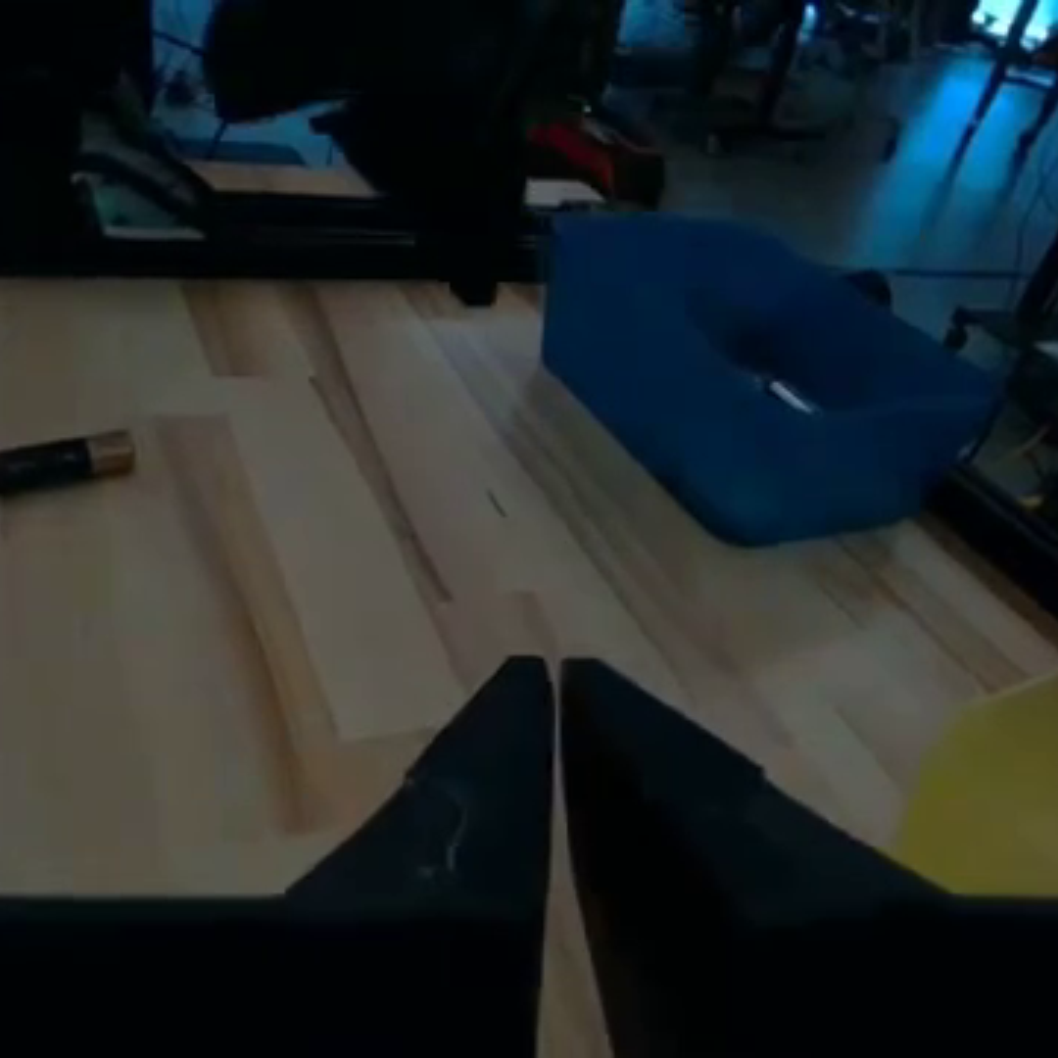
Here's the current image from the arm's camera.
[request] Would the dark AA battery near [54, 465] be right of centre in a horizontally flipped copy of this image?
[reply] yes
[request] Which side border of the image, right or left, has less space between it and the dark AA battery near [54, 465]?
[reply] left
